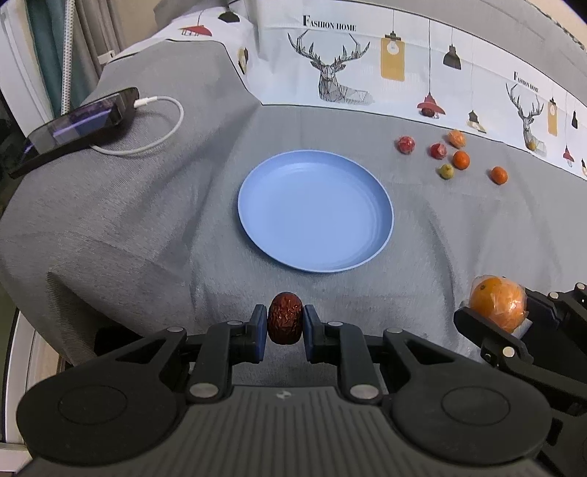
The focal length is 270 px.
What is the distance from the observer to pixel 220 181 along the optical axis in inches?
14.42

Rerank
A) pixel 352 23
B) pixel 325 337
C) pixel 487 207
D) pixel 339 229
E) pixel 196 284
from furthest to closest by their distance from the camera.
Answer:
pixel 352 23 > pixel 487 207 > pixel 339 229 > pixel 196 284 > pixel 325 337

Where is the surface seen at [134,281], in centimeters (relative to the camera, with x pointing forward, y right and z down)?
(17.8, -11.3, 2.8)

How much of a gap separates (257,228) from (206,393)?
0.919ft

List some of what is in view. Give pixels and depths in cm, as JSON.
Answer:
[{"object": "deer-printed white panel", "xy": [330, 70], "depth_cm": 52.9}, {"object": "grey cloth", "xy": [110, 228], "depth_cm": 16.5}, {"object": "round pale blue plastic plate", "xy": [315, 211], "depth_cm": 35.8}, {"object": "wrinkled dark red dried date", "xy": [285, 317], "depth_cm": 13.1}, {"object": "dark phone", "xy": [79, 119], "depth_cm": 19.3}]

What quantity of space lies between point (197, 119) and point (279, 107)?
0.27 m

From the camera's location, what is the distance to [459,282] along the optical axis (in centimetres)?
30.5

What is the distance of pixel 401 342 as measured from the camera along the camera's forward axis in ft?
0.28

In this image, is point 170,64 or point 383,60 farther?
point 383,60

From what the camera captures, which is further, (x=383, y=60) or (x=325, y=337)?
(x=383, y=60)

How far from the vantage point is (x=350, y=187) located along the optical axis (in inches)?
14.98

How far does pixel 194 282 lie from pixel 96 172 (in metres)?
0.16

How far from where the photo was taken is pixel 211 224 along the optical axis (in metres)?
0.33

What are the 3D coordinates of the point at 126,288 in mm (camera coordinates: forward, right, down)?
(171, -116, 32)

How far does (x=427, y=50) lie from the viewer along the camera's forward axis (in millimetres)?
480

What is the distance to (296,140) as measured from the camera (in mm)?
443

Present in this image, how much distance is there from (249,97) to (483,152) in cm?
52.1

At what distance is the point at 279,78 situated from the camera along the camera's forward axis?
1.754ft
